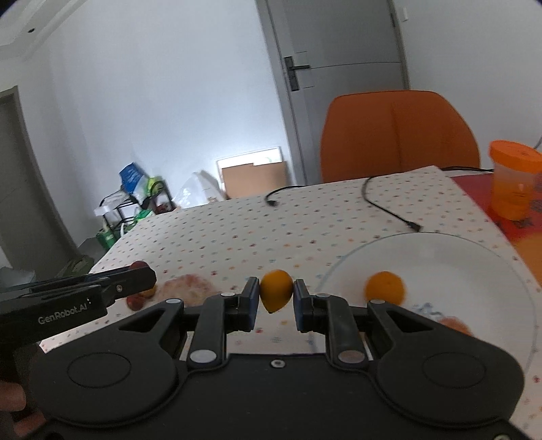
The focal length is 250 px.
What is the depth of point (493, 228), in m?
0.261
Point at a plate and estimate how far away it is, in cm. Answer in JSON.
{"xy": [450, 275], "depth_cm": 21.4}
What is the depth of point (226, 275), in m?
0.324
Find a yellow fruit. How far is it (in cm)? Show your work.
Pixel: (275, 284)
Edges: (276, 269), (276, 311)
Apparent size = 311 − 269 = 42 px
Physical size ≈ 2.3 cm
Distance from the camera = focal length × physical size ÷ apparent size = 250 × 2.3 ÷ 42 = 13.7 cm
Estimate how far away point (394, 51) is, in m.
1.228
